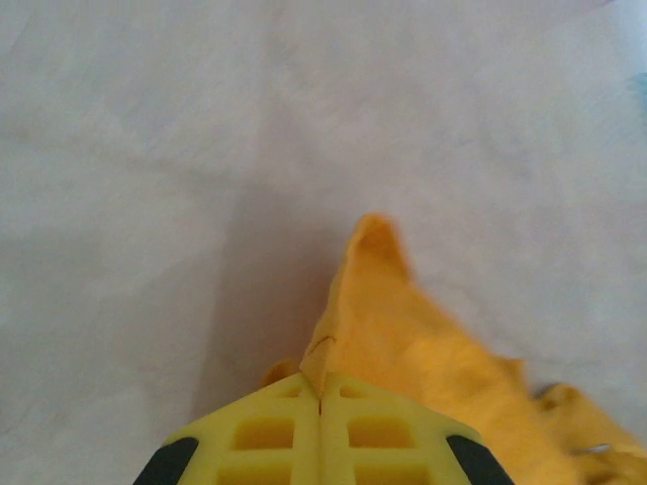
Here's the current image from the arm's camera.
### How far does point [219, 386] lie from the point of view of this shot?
Close to 17.2 centimeters.

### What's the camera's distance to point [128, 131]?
It's roughly 15.5 centimeters from the lens.

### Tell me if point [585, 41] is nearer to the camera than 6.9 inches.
No.

